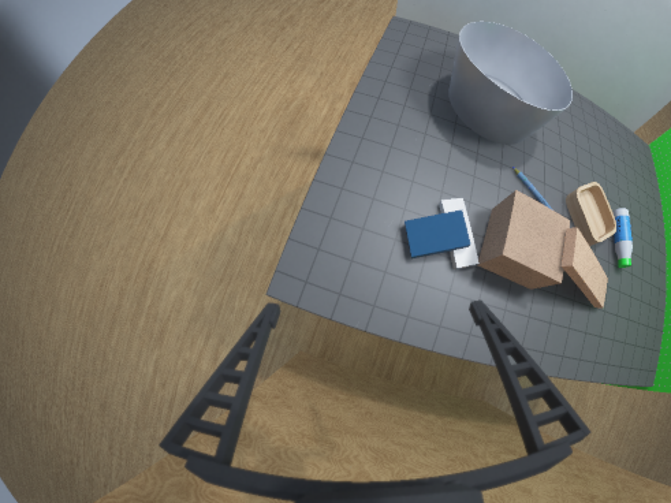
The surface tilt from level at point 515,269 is 89 deg.
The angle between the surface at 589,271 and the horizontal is 24 deg.
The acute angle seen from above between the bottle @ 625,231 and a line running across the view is 78 deg.
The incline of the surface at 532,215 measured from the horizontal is 0 deg.
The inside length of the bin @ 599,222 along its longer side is 96 millimeters.
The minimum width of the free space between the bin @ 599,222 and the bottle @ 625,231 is 19 millimeters.
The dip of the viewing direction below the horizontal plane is 78 deg.
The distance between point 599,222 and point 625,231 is 66 millimeters.
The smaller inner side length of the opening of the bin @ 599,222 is 84 millimeters.
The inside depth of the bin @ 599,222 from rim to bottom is 28 millimeters.
